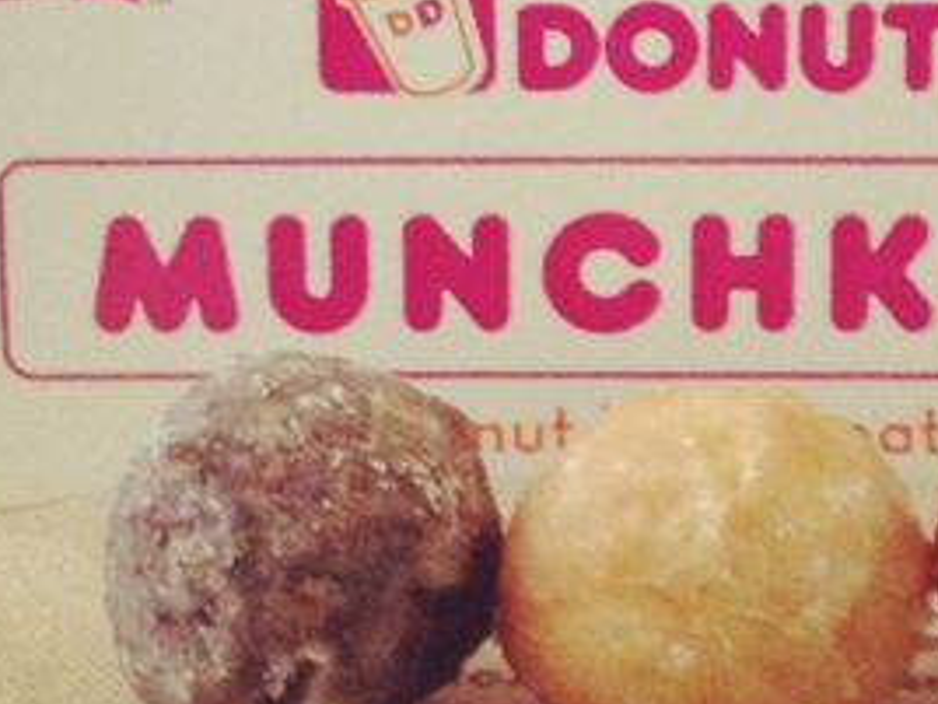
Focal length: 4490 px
Q: What's the z-distance of the glazed donut hole at (712,579) from the camera (mm)? Answer in JSON.
A: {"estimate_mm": 385}
